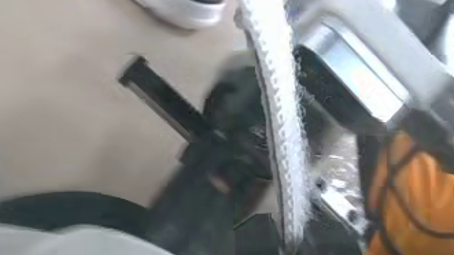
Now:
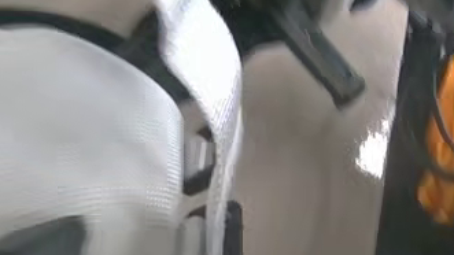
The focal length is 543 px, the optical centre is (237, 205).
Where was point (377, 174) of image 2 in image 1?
out of view
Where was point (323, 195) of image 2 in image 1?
out of view
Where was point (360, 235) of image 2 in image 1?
out of view
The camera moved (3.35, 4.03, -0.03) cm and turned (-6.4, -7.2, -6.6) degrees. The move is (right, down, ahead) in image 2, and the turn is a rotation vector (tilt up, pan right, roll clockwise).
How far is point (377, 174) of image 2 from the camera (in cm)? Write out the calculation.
Same point in image 1: out of view, so can't triangulate
Depth by eye ≈ 32.7 cm
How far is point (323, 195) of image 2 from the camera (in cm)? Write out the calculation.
Same point in image 1: out of view, so can't triangulate
Depth by eye ≈ 28.5 cm
